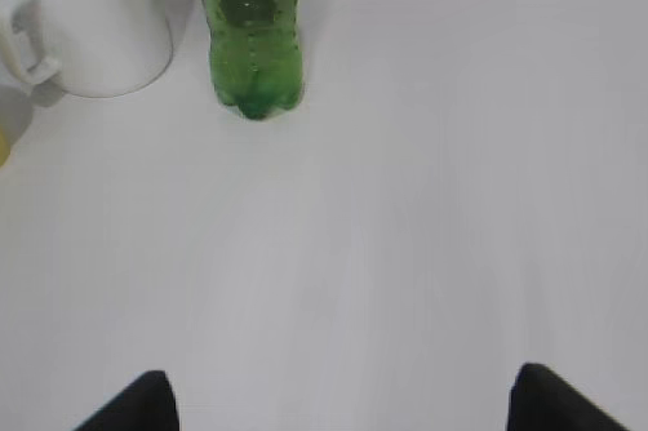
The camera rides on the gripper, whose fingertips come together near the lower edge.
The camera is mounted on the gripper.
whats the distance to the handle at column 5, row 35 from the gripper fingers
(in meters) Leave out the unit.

0.317

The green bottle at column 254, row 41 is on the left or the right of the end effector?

left

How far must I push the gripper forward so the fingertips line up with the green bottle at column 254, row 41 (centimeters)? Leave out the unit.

27.8

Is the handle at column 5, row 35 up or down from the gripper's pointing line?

up

